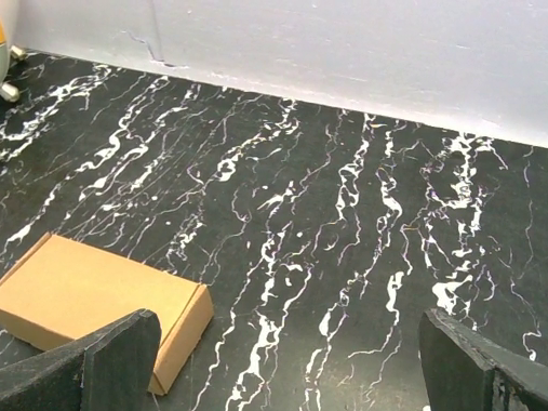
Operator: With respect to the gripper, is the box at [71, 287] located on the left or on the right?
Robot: Left, I think.
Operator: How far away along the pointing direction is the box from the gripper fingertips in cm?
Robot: 17.9 cm or so.
